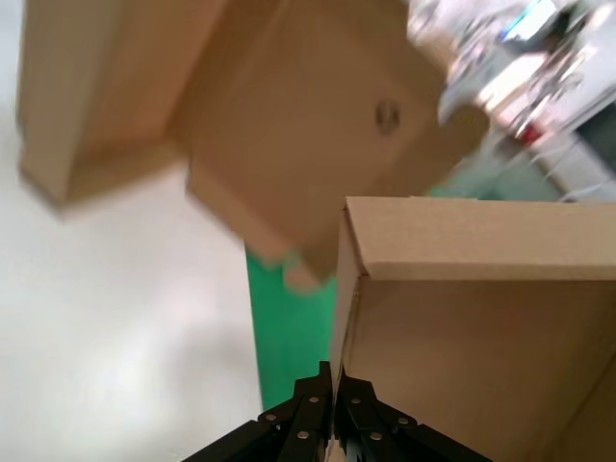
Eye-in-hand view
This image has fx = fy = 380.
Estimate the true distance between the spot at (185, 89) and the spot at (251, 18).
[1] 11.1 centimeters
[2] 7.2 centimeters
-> [1]
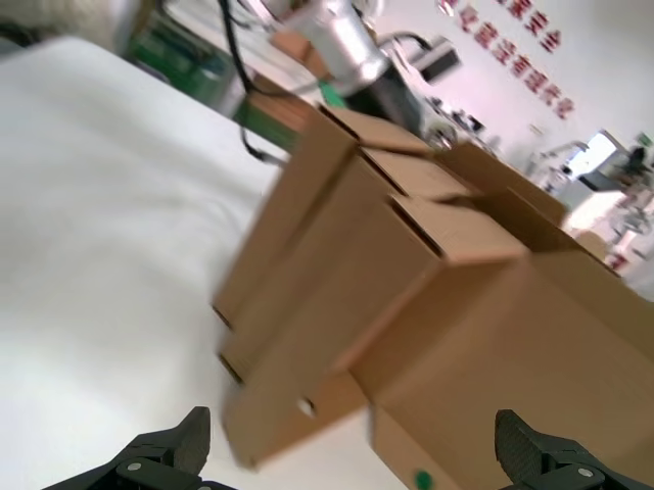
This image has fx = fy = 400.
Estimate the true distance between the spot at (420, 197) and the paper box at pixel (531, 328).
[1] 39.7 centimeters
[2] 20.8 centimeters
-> [2]
